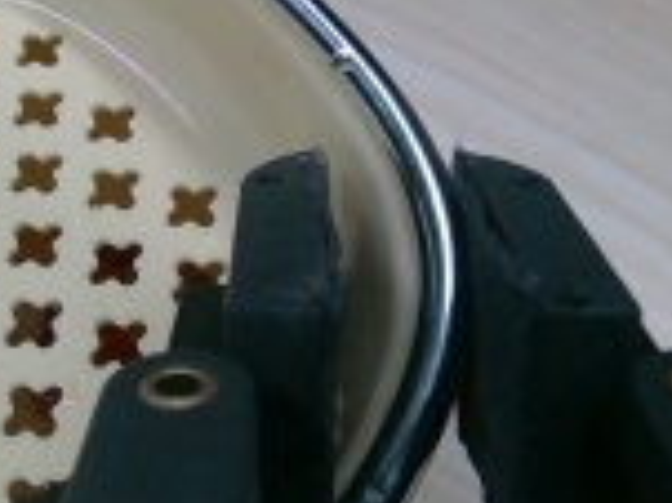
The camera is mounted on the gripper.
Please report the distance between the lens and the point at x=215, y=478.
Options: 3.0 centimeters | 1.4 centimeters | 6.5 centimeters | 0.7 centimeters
6.5 centimeters
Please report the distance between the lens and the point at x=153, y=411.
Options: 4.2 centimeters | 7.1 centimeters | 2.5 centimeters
7.1 centimeters
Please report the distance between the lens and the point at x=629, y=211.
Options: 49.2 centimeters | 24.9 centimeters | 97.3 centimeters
24.9 centimeters
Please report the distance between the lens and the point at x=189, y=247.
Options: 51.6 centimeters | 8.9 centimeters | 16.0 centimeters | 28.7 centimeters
16.0 centimeters
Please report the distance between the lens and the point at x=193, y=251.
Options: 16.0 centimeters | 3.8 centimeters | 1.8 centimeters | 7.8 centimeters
16.0 centimeters
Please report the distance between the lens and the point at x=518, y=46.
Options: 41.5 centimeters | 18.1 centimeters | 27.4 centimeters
27.4 centimeters
